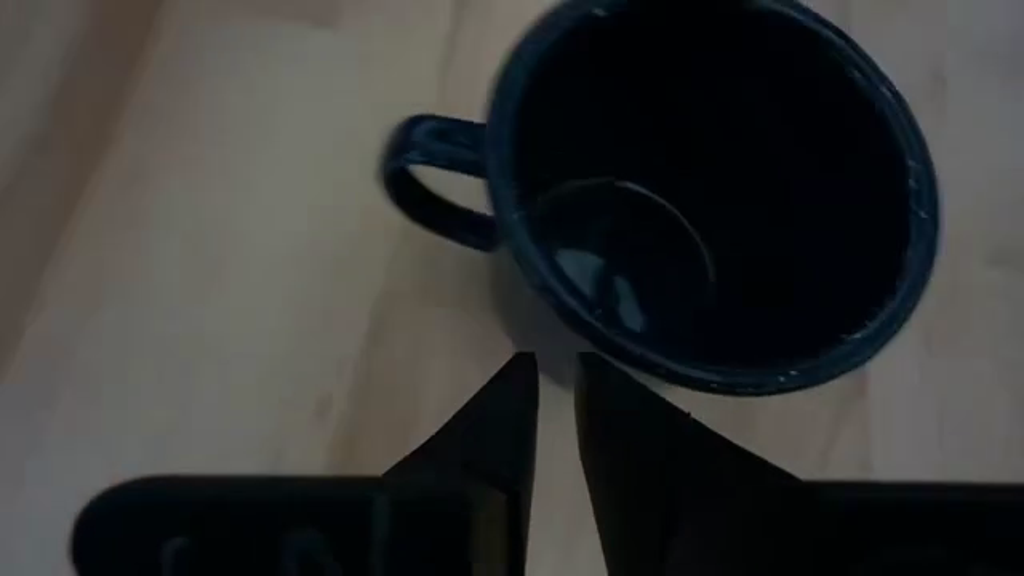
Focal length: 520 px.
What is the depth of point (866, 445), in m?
0.19
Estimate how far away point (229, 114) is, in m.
0.20
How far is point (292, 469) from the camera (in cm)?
16.5
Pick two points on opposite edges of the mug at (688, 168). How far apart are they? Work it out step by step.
Physical size: about 10.4 cm
Endpoints: (515, 47), (906, 320)
Size in pixels = sqrt((906 - 515)^2 + (320 - 47)^2) = 477 px
